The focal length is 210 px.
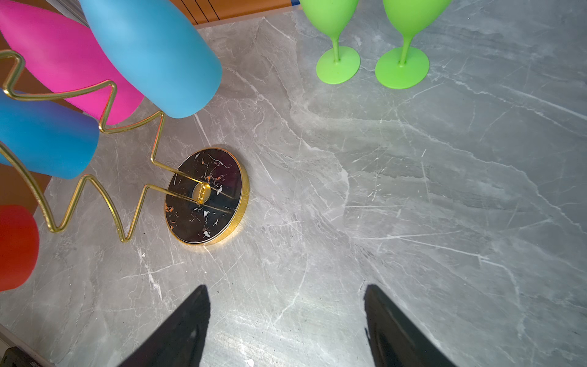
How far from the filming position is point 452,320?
21.7cm

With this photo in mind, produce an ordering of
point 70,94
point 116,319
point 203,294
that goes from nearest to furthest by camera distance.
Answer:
point 203,294 < point 70,94 < point 116,319

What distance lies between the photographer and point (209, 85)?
0.709 ft

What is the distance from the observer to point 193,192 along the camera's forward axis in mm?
346

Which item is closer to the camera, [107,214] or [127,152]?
[107,214]

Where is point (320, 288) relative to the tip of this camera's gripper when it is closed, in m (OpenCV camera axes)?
(0.045, 0.083, 0.170)

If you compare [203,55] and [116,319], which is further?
[116,319]

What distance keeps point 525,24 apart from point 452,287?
34.7cm

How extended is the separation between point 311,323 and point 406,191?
0.198 meters

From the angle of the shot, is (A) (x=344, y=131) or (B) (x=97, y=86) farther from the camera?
(A) (x=344, y=131)

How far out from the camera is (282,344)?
0.849 ft

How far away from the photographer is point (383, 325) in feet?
0.250

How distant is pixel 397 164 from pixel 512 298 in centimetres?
16.8

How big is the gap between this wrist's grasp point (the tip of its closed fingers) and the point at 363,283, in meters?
0.197

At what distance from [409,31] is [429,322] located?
1.019ft

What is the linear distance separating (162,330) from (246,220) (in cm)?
25.7

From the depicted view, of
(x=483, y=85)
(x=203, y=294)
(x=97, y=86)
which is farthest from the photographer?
(x=483, y=85)

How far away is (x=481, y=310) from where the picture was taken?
0.698 ft

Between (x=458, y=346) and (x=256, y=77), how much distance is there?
465mm

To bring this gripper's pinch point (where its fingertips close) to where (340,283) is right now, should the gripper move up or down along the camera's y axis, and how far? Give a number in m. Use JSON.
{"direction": "down", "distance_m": 0.074}

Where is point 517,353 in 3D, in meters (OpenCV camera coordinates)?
(0.220, 0.157, 0.197)

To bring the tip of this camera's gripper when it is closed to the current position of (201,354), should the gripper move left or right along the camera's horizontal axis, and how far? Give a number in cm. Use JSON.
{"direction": "left", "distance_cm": 3.4}

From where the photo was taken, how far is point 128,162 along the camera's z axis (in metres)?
0.456

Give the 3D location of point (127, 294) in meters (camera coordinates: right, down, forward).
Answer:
(-0.271, 0.188, 0.352)

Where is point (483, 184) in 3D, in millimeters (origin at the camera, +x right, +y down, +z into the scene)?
(233, 8, 244)

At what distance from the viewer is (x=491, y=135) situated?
256mm

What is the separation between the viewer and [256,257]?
0.993ft
